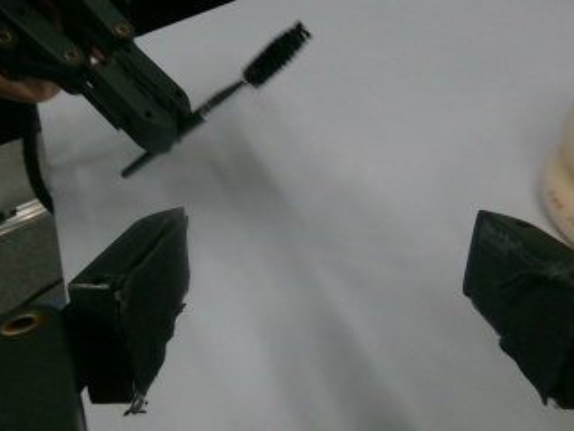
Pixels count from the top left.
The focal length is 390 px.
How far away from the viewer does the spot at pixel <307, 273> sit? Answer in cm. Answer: 22.0 cm
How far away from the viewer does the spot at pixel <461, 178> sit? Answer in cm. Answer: 24.3 cm
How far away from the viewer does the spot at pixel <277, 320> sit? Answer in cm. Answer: 20.6 cm
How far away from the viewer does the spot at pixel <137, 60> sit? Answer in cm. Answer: 16.5 cm
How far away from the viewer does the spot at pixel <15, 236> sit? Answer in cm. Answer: 118.6 cm
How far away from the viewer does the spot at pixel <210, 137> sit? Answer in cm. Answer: 31.2 cm
